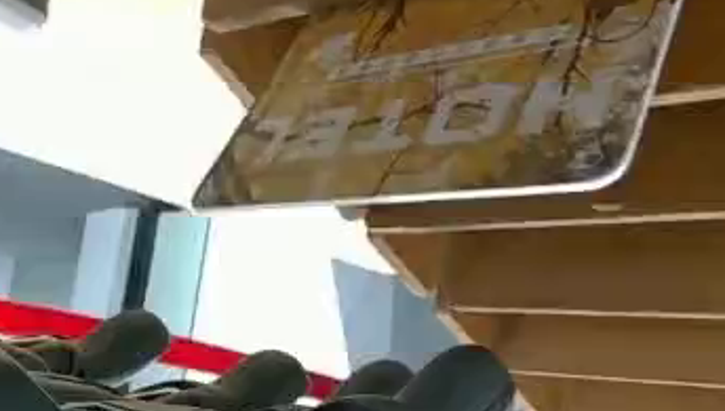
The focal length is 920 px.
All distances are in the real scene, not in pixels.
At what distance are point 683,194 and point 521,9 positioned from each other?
0.051m

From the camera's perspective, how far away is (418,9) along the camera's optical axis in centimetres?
11.5

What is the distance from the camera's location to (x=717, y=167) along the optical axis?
137 mm

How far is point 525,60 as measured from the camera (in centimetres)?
9.5

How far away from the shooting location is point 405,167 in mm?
93

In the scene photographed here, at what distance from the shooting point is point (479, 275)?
0.609 feet

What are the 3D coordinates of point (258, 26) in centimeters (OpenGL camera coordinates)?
(-1.7, 2.9, -14.7)

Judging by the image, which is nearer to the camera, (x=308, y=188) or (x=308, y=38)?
(x=308, y=188)

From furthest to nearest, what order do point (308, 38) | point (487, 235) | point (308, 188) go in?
1. point (487, 235)
2. point (308, 38)
3. point (308, 188)

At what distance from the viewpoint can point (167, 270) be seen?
12.746 ft

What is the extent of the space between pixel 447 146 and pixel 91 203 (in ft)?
13.937

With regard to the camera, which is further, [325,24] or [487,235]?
[487,235]

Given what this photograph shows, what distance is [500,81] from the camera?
0.095m

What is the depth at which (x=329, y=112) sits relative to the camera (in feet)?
0.353

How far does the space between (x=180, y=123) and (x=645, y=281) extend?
0.330m

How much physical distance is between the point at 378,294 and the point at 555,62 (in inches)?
60.17

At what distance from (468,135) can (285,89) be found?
35mm

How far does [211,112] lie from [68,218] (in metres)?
4.189

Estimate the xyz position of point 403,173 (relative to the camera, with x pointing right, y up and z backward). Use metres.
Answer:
(0.004, 0.003, -0.092)

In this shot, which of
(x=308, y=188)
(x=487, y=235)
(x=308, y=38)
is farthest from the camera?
(x=487, y=235)

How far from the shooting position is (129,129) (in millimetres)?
481

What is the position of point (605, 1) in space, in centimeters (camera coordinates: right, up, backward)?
(2.5, 2.1, -9.6)
